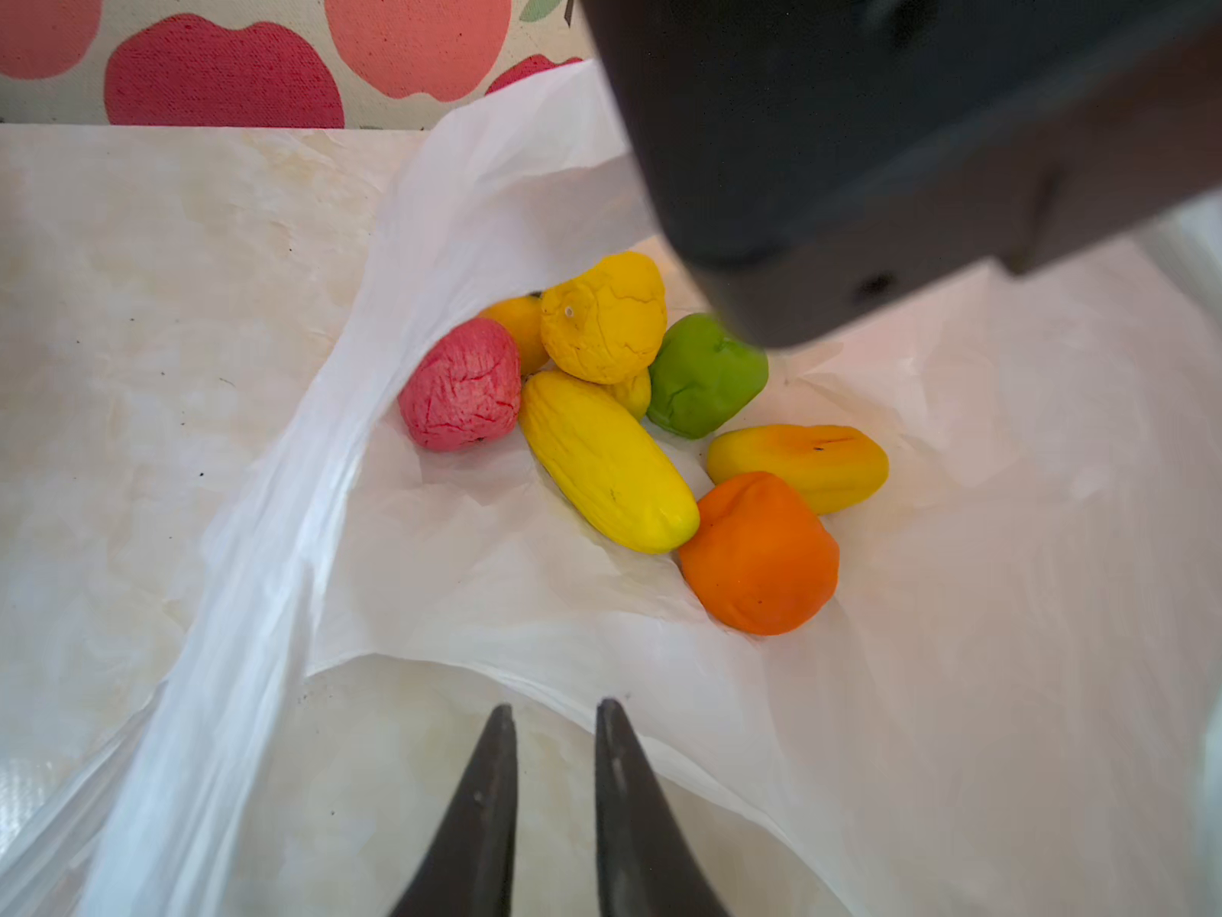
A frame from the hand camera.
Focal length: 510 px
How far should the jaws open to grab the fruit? I'd say 0.054 metres.
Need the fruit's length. Roughly 0.117 metres at its longest.
